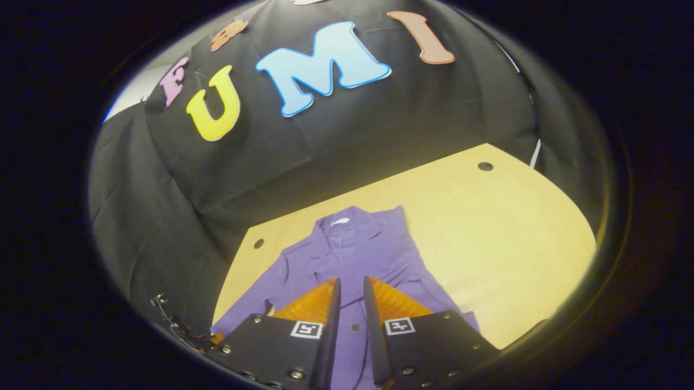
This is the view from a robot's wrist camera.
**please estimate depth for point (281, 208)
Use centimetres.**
69.7 cm.

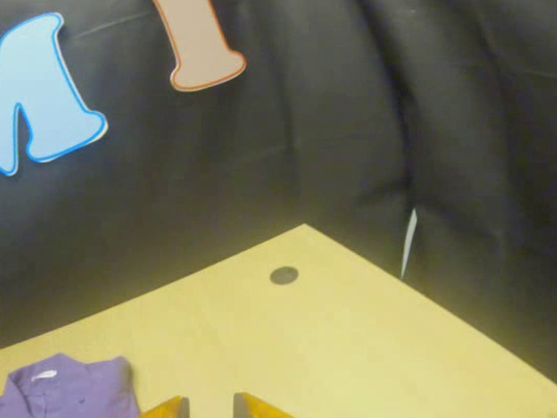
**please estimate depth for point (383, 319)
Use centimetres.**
45.7 cm.

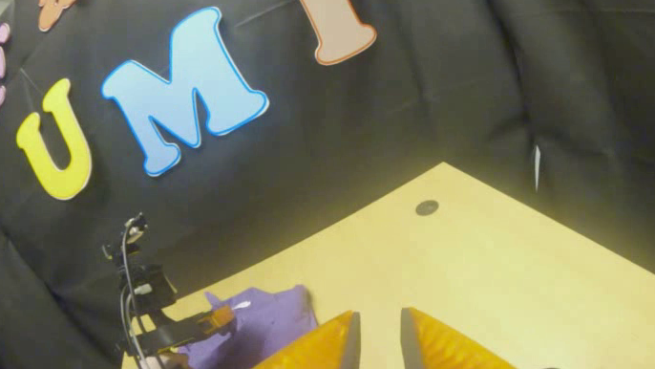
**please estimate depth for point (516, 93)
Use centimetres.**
60.4 cm.

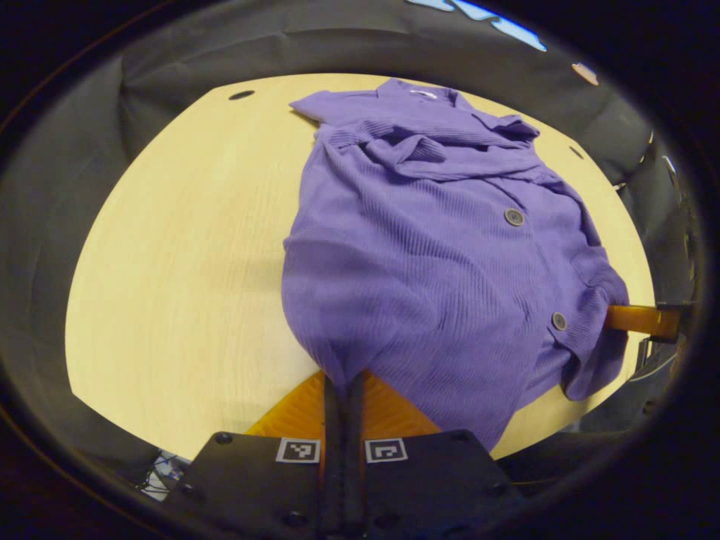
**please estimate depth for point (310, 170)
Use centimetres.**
21.9 cm.

